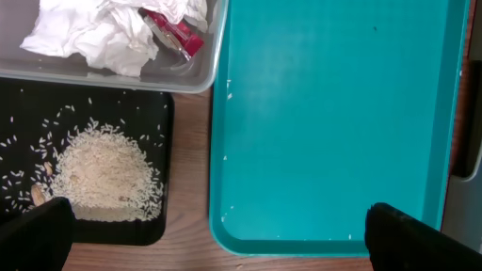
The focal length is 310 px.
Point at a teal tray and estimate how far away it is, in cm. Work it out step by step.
Position in the image: (336, 86)
Edge pixels: (213, 89), (456, 100)
Size in the image = sqrt((456 - 213)^2 + (100 - 89)^2) = 243 px
Physical size: about 30.4 cm
Distance = focal length * physical size / size in the image = 310 * 30.4 / 243 = 38.8 cm
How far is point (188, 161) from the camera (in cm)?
38.1
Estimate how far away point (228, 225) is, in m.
0.393
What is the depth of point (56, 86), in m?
0.359
